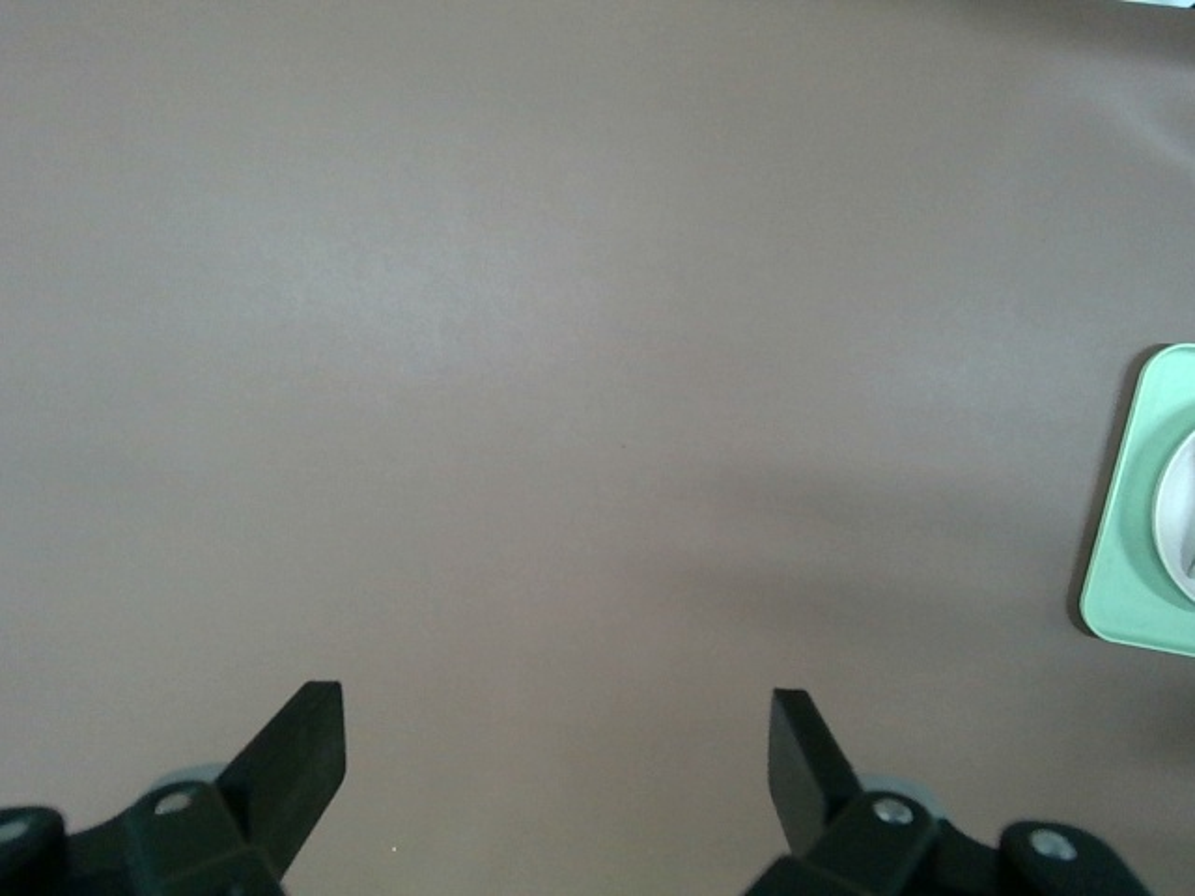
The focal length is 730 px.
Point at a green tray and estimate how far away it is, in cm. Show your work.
Pixel: (1130, 602)
Edges: (1138, 383), (1138, 644)
Apparent size = 644 - 383 = 261 px
True size ≈ 23.3 cm
Depth = focal length × true size / apparent size = 730 × 23.3 / 261 = 65.2 cm
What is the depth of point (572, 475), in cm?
64.6
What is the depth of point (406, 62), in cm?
61.3
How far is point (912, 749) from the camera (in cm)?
66.4
